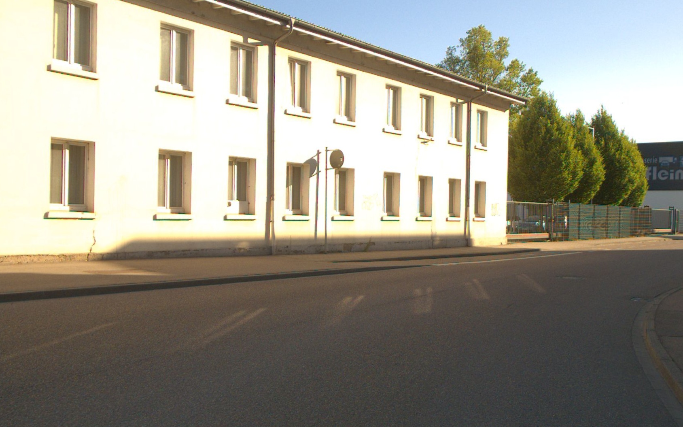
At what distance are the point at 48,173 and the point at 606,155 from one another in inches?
1483

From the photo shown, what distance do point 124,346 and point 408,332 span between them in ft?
11.4

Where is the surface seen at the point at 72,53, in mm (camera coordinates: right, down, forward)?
(-6008, -3403, 14796)

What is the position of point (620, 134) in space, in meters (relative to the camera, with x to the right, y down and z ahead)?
(19.03, -5.14, 43.79)

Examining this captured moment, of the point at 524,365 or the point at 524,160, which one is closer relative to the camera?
the point at 524,365

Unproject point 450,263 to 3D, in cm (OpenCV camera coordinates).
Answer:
(322, 142, 1923)

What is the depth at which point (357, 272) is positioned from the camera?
51.7 ft

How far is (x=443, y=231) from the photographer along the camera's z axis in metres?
26.4

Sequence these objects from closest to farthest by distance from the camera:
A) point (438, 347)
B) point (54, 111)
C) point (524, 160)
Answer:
1. point (438, 347)
2. point (54, 111)
3. point (524, 160)

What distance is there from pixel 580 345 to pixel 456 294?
14.6 ft

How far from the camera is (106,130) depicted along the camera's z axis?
15.2 m

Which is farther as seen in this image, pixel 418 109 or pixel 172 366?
pixel 418 109

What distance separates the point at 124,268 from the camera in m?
13.9

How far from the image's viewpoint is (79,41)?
49.8 feet

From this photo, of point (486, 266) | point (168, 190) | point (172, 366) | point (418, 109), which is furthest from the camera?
point (418, 109)

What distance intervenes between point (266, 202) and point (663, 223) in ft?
175

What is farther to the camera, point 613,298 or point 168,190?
point 168,190

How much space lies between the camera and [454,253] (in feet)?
77.6

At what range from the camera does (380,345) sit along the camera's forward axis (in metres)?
7.56

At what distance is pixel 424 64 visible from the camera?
2367cm

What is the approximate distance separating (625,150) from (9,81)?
39.1 metres

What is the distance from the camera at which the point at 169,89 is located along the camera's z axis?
16.4m

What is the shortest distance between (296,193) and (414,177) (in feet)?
19.1
